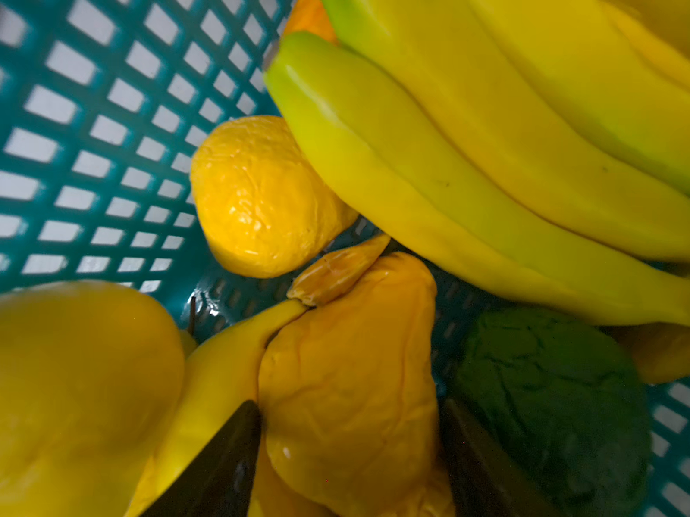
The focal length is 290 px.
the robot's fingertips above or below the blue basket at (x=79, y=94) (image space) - below
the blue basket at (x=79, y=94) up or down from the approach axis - up
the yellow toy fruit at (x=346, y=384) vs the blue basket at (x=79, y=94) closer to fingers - the yellow toy fruit
